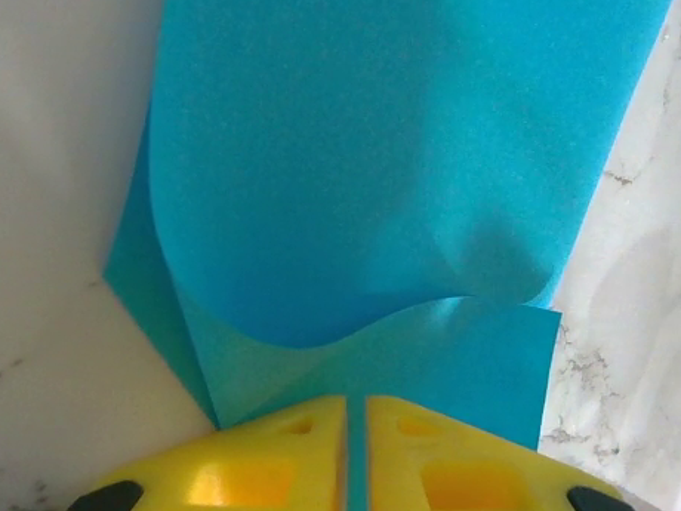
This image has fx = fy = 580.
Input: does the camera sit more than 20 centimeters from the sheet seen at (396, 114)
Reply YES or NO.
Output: NO
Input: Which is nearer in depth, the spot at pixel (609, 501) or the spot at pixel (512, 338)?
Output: Looks like the spot at pixel (609, 501).
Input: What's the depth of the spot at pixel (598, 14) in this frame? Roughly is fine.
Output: Roughly 10 centimeters.
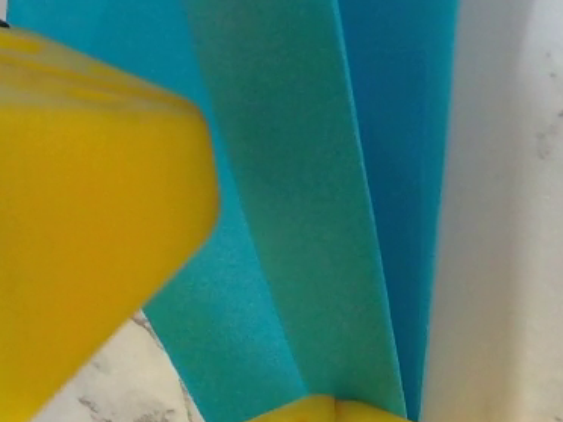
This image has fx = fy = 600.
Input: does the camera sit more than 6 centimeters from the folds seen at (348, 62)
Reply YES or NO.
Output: YES
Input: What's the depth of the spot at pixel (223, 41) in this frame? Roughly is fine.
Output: Roughly 10 centimeters.
